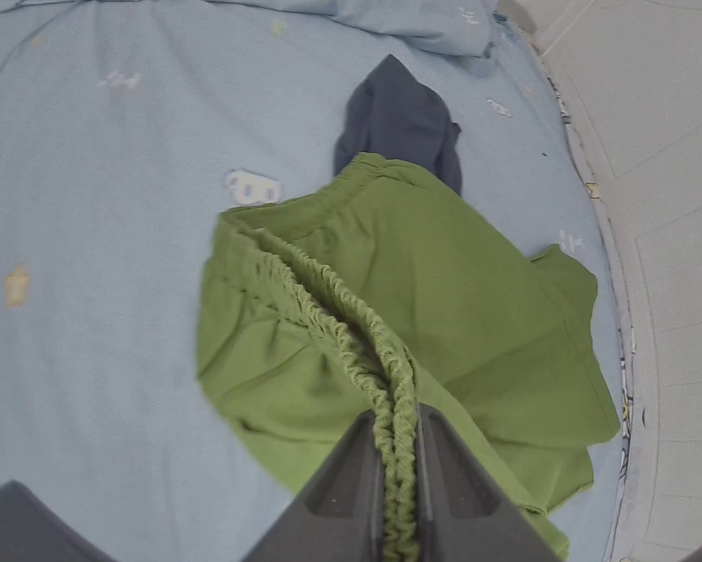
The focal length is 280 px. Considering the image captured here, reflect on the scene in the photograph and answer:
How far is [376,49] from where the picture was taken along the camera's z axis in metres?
0.337

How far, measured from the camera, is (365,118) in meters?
0.261

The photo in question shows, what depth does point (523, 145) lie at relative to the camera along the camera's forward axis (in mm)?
361

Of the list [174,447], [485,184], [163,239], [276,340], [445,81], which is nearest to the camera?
[276,340]

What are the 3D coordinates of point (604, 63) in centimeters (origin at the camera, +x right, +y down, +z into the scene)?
(56.2, -49.9, 36.0)

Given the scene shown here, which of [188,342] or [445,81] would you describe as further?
[445,81]

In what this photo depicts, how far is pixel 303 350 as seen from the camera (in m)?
0.143

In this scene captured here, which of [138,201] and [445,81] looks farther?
[445,81]

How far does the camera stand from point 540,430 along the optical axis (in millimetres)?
172

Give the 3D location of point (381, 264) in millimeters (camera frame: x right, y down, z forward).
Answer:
(23, -13, 208)

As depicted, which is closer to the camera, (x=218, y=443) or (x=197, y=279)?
(x=218, y=443)

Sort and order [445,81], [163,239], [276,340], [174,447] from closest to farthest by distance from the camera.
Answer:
[276,340]
[174,447]
[163,239]
[445,81]

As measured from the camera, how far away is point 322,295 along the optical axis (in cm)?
13.4

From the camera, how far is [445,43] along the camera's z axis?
34.3 cm

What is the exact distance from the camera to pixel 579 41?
42.4cm

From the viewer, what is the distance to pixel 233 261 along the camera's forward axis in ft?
0.534

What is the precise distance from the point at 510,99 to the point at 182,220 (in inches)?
21.42

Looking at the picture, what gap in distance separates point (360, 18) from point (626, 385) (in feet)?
2.313

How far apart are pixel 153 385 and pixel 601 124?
806mm

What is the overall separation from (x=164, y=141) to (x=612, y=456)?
64.8cm

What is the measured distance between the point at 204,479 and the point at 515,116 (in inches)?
24.32

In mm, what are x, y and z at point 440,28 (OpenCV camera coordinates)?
(131, -406, 330)

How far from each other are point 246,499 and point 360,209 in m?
0.241
